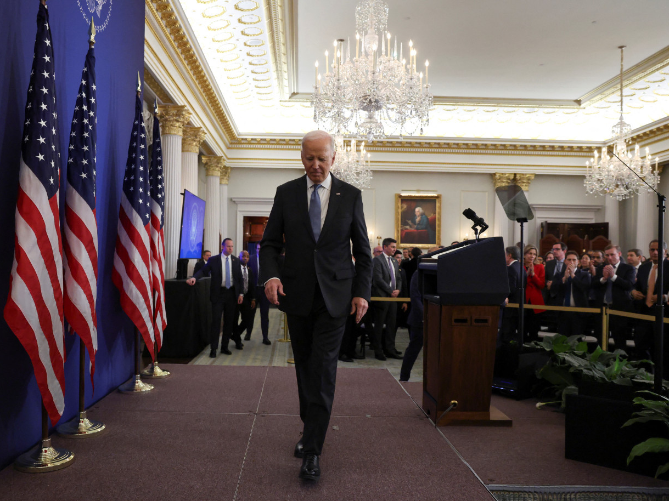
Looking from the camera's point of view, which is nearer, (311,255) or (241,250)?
(311,255)

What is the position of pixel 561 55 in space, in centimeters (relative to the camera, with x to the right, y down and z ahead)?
(464, -400, 1029)

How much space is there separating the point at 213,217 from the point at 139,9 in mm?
9626

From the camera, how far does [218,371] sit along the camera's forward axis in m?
4.28

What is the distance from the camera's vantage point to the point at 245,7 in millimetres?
8118

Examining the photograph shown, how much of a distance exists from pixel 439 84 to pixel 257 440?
438 inches

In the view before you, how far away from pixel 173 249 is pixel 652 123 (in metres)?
11.7

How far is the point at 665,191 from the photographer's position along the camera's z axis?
13.6 metres

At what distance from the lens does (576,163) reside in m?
15.0

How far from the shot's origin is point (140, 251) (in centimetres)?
352

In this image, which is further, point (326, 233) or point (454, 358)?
point (454, 358)

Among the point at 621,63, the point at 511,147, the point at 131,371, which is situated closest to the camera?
the point at 131,371

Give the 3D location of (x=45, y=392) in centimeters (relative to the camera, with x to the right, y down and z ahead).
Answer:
(-134, 66, 232)

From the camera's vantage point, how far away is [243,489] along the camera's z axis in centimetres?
213

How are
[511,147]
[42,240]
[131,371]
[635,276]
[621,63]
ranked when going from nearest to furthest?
[42,240], [131,371], [635,276], [621,63], [511,147]

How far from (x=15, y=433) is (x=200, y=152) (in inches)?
455

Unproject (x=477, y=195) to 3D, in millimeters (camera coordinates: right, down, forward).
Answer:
(4354, -1684, 15311)

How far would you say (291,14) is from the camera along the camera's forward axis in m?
8.28

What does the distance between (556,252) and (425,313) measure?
485cm

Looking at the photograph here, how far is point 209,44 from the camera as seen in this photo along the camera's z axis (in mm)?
9433

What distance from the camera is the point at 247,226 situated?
15.4m

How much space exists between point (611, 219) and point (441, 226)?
5.06m
